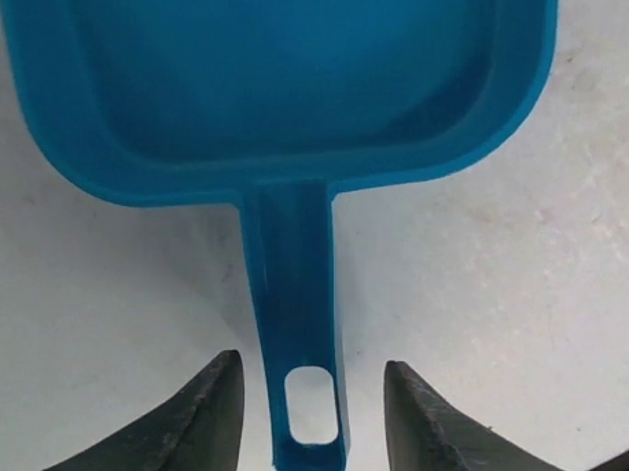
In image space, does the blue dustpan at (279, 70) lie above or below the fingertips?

above

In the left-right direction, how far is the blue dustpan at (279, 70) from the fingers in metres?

0.007 m to the left

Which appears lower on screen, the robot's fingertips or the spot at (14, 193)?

the robot's fingertips

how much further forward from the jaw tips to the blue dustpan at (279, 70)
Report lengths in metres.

around 0.056 m

